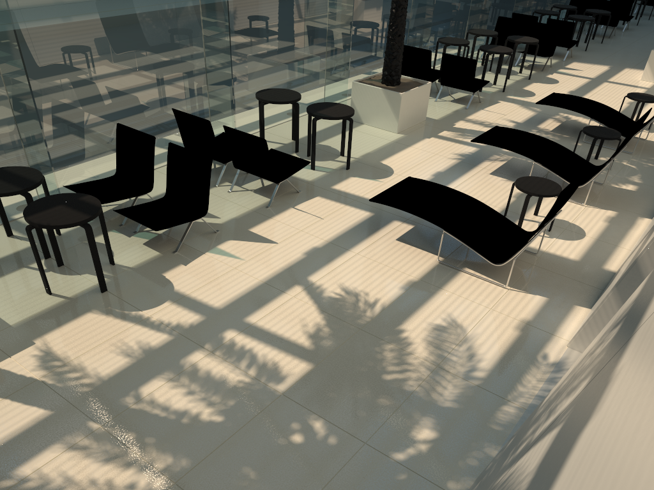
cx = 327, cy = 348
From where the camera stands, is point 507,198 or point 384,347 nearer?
point 384,347

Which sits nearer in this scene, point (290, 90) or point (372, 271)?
point (372, 271)

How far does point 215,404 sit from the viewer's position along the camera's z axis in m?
4.43

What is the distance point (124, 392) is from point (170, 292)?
143 centimetres

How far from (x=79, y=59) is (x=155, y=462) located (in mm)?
5061

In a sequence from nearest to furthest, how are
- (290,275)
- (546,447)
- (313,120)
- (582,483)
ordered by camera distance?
1. (582,483)
2. (546,447)
3. (290,275)
4. (313,120)

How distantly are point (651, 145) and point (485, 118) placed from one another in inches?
113

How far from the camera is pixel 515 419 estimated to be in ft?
14.6

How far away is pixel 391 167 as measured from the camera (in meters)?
8.34

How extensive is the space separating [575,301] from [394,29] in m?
5.88

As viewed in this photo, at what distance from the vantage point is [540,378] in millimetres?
4840

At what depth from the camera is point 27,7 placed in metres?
5.75

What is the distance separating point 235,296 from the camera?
18.3 feet

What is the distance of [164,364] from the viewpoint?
4.75 meters

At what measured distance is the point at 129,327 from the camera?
5121 millimetres

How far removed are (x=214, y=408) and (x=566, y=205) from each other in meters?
5.79

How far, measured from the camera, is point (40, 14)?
587 cm

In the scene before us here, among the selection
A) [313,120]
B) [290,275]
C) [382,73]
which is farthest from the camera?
[382,73]

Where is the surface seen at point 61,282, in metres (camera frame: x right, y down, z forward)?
(-2.68, -0.66, 5.62)

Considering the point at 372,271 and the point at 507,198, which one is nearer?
the point at 372,271

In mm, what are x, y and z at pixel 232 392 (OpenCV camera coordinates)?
(-773, 355, 4538)

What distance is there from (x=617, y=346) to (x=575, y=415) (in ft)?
1.22

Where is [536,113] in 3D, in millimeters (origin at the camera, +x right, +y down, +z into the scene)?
(4039, -4547, 10751)
